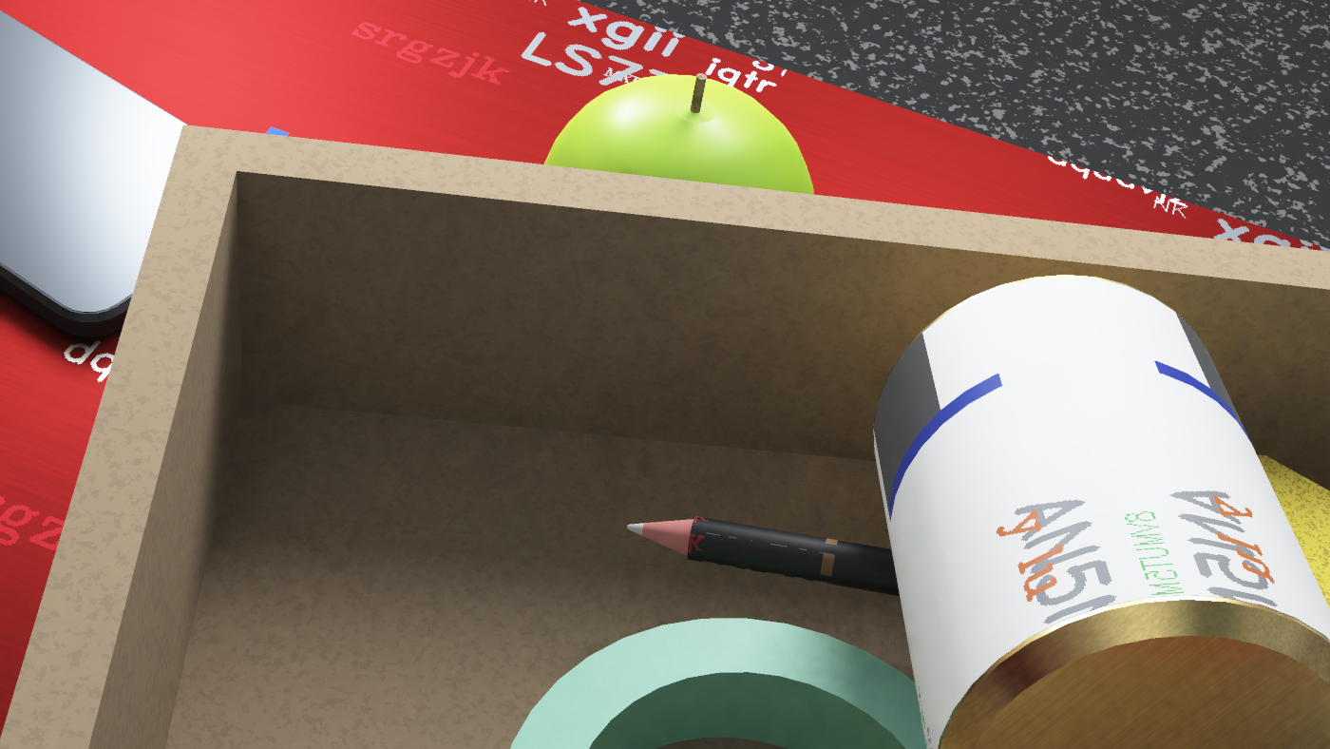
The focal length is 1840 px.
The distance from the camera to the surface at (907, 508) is 35.5 cm.
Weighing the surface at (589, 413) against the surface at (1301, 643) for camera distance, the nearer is the surface at (1301, 643).
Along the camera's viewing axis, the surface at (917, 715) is 38.2 cm out.
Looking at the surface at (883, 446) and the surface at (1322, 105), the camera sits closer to the surface at (883, 446).
